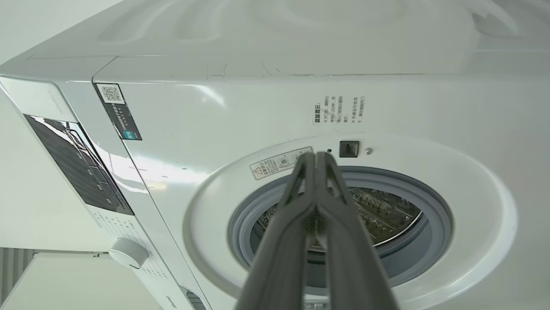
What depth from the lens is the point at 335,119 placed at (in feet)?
0.91

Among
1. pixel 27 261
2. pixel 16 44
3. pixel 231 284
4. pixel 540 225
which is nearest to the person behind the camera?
pixel 540 225

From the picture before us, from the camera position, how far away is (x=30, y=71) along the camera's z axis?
304 mm

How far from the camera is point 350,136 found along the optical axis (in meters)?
0.31

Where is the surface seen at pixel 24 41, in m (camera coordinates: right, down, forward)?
(-0.682, -0.308, 0.845)

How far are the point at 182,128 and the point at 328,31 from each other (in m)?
0.20

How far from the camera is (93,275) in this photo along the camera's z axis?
4.558 feet

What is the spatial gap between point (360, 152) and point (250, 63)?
153mm

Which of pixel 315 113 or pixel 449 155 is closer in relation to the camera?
pixel 315 113

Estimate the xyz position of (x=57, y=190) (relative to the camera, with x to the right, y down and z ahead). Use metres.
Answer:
(-0.808, 0.132, 1.184)

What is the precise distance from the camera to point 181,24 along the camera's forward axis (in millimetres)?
382

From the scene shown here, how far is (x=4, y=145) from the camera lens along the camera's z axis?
1.05 meters

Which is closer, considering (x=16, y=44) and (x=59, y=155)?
(x=59, y=155)

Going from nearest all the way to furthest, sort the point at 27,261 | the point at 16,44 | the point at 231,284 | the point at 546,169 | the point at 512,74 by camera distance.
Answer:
the point at 512,74, the point at 546,169, the point at 231,284, the point at 16,44, the point at 27,261

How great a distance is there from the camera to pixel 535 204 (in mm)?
327

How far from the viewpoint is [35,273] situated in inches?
56.73

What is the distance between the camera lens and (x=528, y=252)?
15.61 inches

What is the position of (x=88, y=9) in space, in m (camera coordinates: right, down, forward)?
(-0.473, -0.371, 0.778)

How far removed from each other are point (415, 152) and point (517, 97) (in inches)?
4.40

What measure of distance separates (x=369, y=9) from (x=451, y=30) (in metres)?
0.13

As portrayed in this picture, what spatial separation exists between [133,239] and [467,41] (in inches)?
20.48

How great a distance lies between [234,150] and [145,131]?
9.1 cm

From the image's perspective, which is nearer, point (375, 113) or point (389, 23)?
point (375, 113)
